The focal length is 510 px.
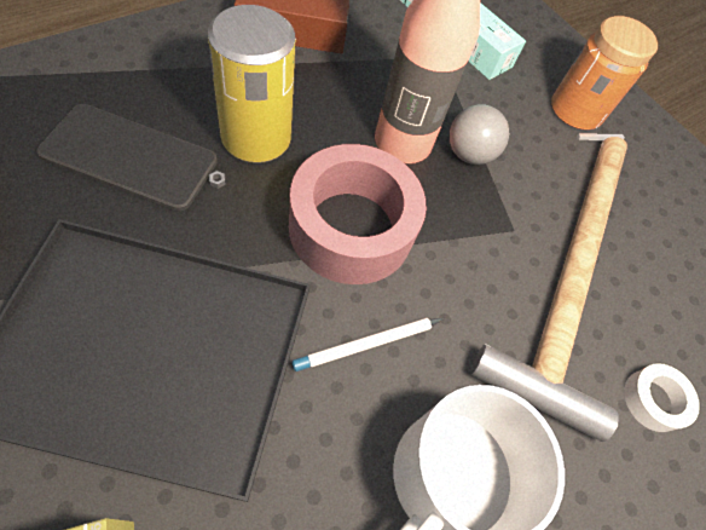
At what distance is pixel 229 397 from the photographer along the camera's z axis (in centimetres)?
37.7

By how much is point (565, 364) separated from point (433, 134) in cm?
23.4

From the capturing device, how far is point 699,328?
0.465m

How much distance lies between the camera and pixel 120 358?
379 millimetres

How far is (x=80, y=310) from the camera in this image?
0.392 meters

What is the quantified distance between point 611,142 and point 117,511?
0.545 metres

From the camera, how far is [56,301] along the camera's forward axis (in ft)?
1.286

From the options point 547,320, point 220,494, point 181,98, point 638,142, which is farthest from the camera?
point 638,142

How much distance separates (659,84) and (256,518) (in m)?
2.041

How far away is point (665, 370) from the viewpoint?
41.9cm

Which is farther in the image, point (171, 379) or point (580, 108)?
point (580, 108)

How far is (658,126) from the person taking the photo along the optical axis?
58.5 centimetres

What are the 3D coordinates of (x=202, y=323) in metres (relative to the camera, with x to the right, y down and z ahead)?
(-0.117, 0.046, 0.400)

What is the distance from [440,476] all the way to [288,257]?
0.690 ft

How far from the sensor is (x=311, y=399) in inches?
15.26

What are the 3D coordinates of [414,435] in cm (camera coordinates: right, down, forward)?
(4.0, 11.1, 33.6)
